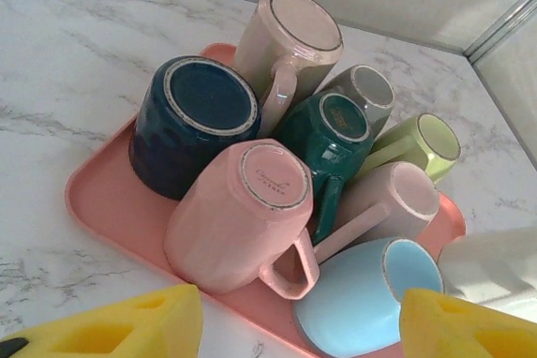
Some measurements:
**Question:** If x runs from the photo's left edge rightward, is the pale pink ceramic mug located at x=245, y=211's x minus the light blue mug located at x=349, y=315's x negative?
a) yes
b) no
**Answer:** a

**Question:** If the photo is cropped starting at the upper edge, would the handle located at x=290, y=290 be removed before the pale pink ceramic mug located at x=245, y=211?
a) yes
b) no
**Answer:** b

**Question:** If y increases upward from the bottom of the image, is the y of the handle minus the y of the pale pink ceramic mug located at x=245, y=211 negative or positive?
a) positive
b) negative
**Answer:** b

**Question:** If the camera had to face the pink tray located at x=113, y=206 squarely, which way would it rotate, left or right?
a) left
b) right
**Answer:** a

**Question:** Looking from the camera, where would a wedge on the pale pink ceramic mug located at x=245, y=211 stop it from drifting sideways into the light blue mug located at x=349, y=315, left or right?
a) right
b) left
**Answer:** a

